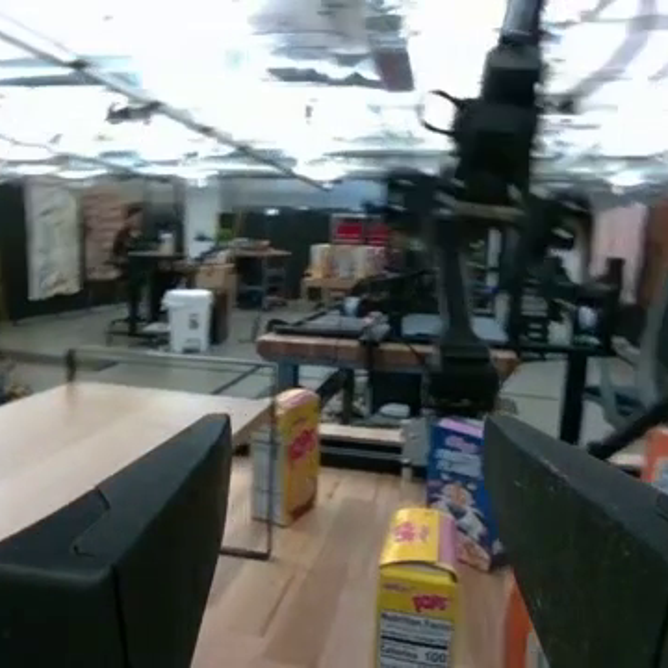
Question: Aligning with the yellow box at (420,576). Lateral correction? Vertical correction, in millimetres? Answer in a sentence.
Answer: Aligning the claw with the yellow box at (420,576) in the gripper's frame takes 44 mm to the right and 157 mm down.

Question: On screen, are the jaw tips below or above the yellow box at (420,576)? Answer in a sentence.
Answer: In the image, the jaw tips are above the yellow box at (420,576).

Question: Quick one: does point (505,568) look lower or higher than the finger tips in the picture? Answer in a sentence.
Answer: Point (505,568) is lower in the picture.

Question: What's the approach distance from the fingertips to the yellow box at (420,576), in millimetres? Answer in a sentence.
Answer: Ignoring sideways offset, the yellow box at (420,576) is ahead of the fingertips along the tool axis by 143 mm.

